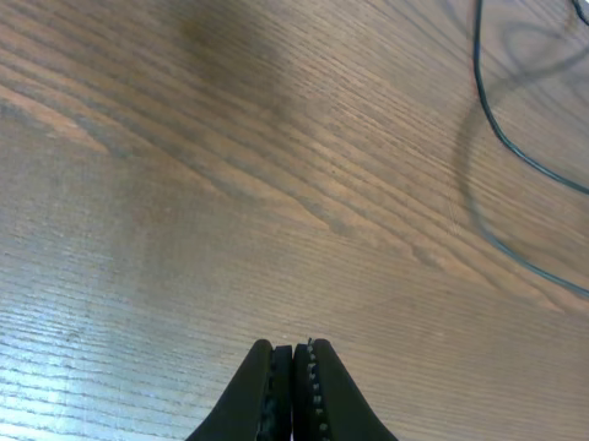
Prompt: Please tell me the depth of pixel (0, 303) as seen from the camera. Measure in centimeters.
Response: I'd estimate 21.7 centimeters.

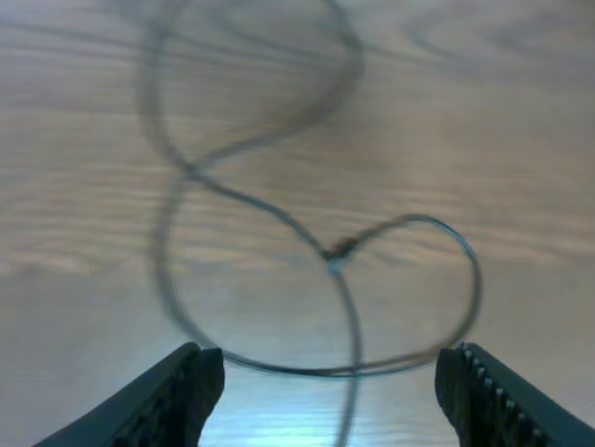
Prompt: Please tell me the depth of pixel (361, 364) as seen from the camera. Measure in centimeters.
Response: I'd estimate 35.5 centimeters.

